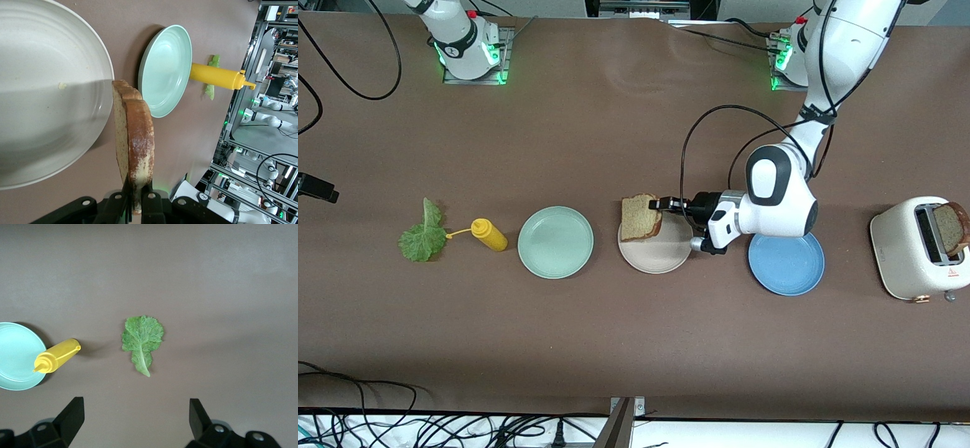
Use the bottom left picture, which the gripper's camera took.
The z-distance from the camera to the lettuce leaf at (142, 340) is 20 inches.
